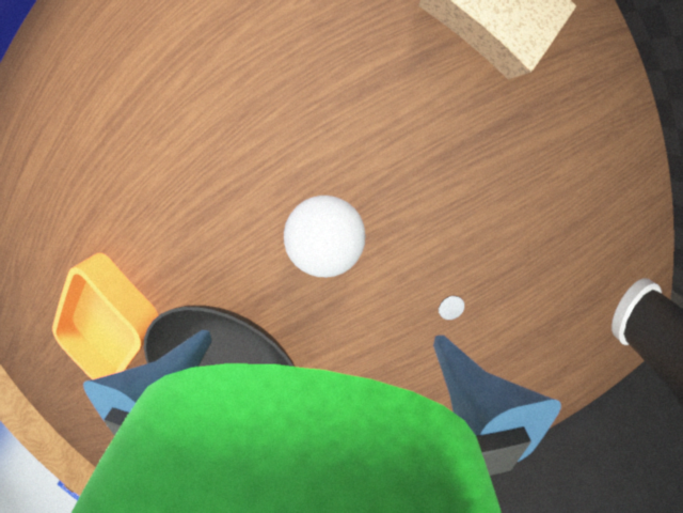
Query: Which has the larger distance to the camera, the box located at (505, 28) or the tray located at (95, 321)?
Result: tray
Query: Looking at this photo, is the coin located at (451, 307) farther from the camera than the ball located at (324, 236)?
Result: Yes.
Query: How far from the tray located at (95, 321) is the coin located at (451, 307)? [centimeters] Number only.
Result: 41
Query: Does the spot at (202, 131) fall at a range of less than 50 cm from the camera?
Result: Yes.
